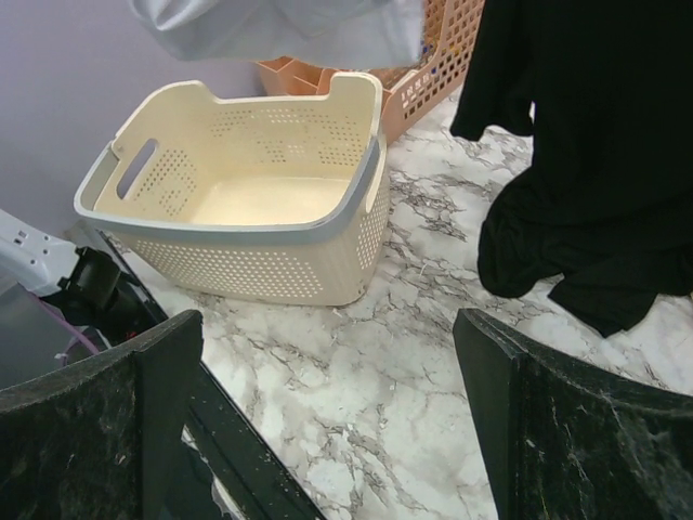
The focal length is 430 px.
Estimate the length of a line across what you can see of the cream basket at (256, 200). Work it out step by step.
True size ≈ 30.0 cm
Edge pixels: (226, 100), (237, 296)
Size in pixels = √((237 − 226)² + (296 − 100)²) = 196 px
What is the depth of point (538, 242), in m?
0.55
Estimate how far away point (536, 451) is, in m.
0.09
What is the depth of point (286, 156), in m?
0.72
